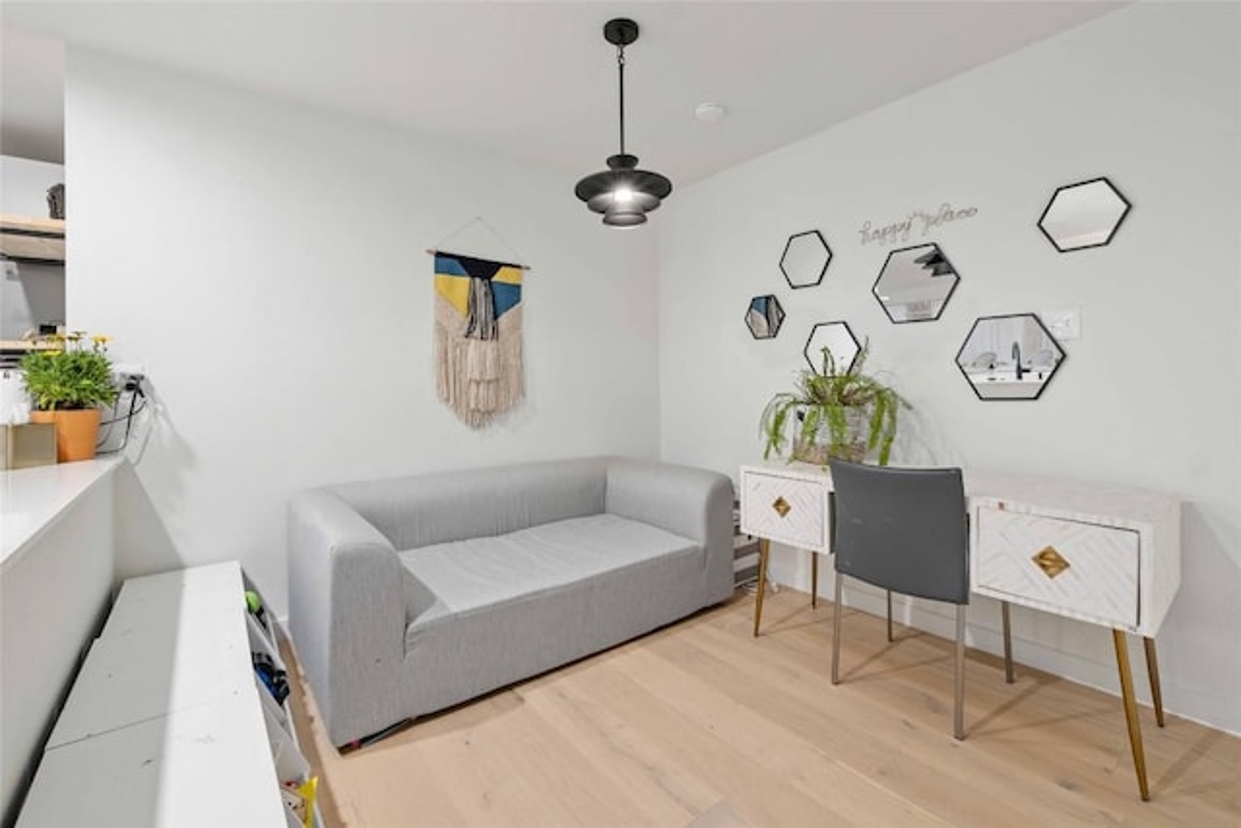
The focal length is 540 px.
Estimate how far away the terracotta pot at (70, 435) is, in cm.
182.0
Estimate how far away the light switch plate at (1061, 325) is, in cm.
205.9
